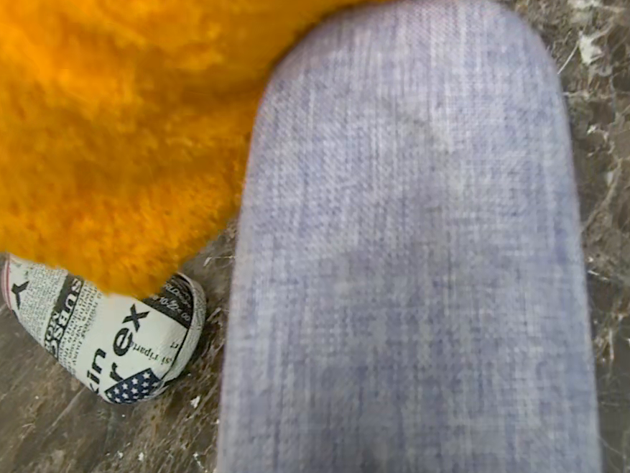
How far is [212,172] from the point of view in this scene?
0.102 metres

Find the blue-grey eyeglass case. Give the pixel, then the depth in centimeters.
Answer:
(410, 338), 7.2 centimeters

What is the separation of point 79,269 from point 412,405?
2.99 inches

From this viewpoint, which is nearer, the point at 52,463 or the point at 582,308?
the point at 582,308

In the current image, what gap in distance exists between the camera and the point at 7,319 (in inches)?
13.58

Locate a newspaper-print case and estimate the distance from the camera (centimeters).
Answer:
(112, 346), 23.0 centimeters

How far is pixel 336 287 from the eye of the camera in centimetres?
7.8

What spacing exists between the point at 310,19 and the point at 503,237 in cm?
5.1

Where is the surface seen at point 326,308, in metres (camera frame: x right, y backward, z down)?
(0.003, -0.077, 0.011)

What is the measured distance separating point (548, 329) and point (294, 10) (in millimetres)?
64

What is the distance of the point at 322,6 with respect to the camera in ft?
0.281

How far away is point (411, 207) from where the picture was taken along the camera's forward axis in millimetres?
78

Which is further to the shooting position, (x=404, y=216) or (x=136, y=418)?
(x=136, y=418)

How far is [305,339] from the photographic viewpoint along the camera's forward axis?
0.252 ft

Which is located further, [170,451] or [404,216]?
[170,451]

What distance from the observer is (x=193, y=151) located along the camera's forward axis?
95mm

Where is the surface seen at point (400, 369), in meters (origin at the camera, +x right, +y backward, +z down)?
(0.013, -0.071, 0.019)

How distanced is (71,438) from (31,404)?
4.3 cm

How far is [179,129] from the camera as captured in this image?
90 mm
